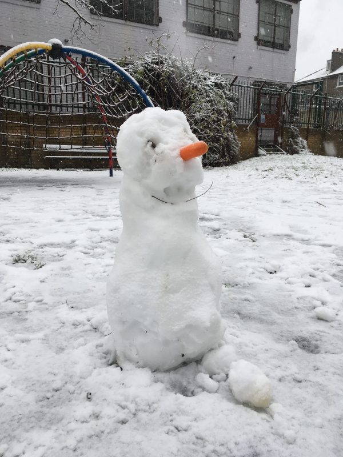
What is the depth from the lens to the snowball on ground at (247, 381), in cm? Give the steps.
Edges: (250, 362), (250, 406)
Physical size across the view ≈ 16.0 cm
Apparent size = 406 − 362 = 44 px
Focal length ≈ 330 px
Distance = focal length × physical size / apparent size = 330 × 16.0 / 44 = 120.0 cm
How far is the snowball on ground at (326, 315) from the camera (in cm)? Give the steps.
Edges: (313, 310), (336, 316)
Physical size across the view ≈ 12.6 cm
Apparent size = √((336 − 313)² + (316 − 310)²) = 24 px
Distance = focal length × physical size / apparent size = 330 × 12.6 / 24 = 173.2 cm
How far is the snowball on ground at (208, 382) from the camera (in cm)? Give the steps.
Edges: (196, 375), (216, 391)
Physical size across the view ≈ 10.0 cm
Apparent size = √((216 − 196)² + (391 − 375)²) = 26 px
Distance = focal length × physical size / apparent size = 330 × 10.0 / 26 = 126.9 cm
